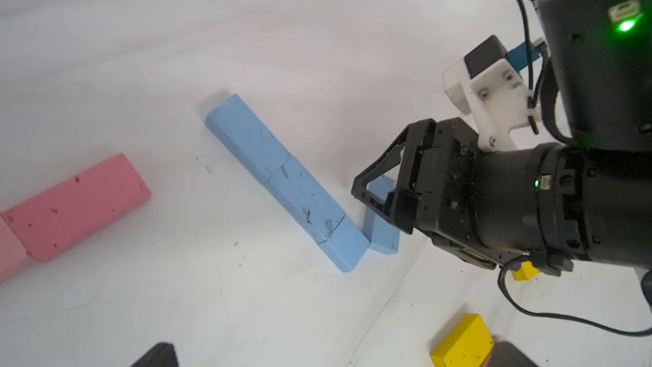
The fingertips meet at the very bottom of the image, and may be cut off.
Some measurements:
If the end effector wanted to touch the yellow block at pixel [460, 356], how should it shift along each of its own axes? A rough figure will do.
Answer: Right 105 mm, down 160 mm and forward 118 mm.
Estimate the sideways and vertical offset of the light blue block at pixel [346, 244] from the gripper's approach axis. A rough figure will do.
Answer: Right 9 mm and down 67 mm.
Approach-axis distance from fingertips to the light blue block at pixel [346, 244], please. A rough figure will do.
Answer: ~139 mm.
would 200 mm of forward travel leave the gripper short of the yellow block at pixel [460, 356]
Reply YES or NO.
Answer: NO.
